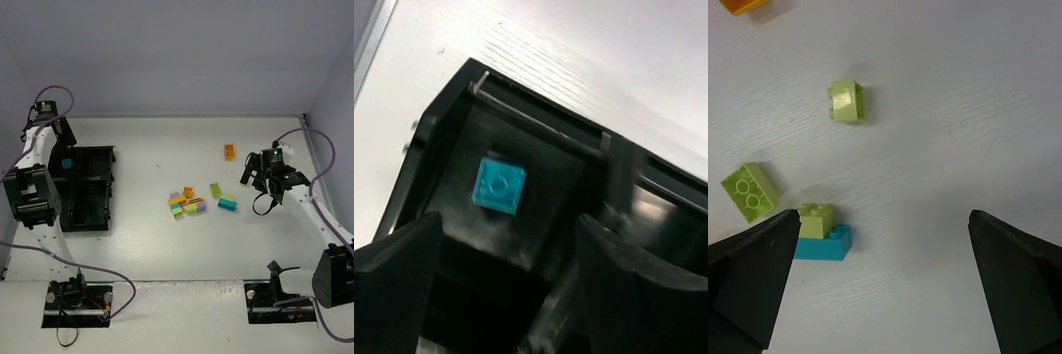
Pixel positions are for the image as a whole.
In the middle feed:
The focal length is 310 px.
Of the black tray near 438,124 and the teal brick near 498,186, which lies nearer to the camera?
The black tray.
will need to grip the teal brick near 498,186, how wide is it
(Unit: mm)
34 mm.
distance the black tray near 438,124 and the teal brick near 498,186
(Unit: mm)
76 mm.
